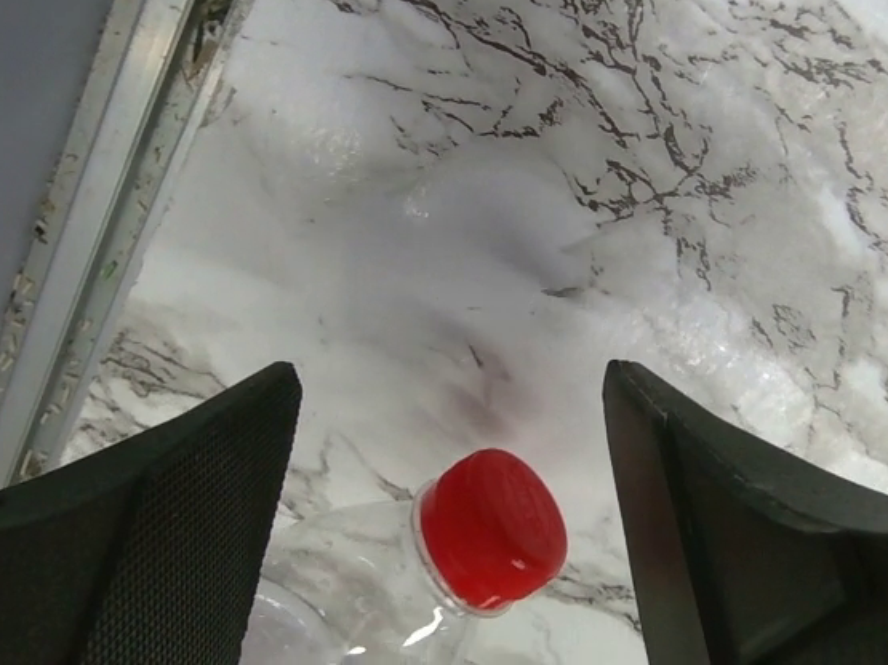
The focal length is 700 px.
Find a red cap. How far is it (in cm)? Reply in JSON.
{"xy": [493, 529], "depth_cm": 14.4}
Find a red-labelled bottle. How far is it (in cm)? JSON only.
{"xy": [384, 573], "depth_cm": 20.9}
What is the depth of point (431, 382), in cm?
17.8
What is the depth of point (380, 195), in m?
0.157
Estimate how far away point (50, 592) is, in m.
0.064
